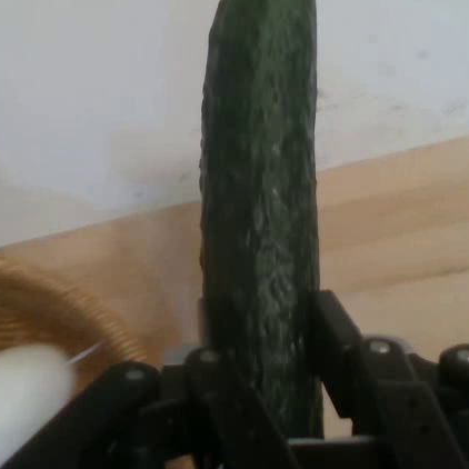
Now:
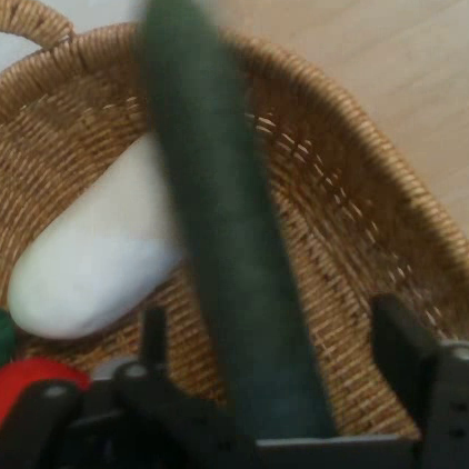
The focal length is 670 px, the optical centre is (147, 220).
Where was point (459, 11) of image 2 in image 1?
hidden
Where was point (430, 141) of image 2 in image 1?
hidden
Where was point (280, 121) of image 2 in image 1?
hidden
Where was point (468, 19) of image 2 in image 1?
hidden
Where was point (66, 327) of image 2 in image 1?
out of view
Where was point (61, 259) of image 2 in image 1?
out of view
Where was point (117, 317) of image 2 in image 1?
out of view
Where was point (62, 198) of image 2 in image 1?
out of view
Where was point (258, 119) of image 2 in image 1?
hidden
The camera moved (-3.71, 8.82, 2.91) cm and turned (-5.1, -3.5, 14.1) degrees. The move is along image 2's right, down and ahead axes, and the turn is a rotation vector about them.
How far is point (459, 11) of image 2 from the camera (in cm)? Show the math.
Same point in image 1: hidden, so can't triangulate
Depth ≈ 31.4 cm
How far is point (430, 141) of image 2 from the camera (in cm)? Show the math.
Same point in image 1: hidden, so can't triangulate
Depth ≈ 31.0 cm
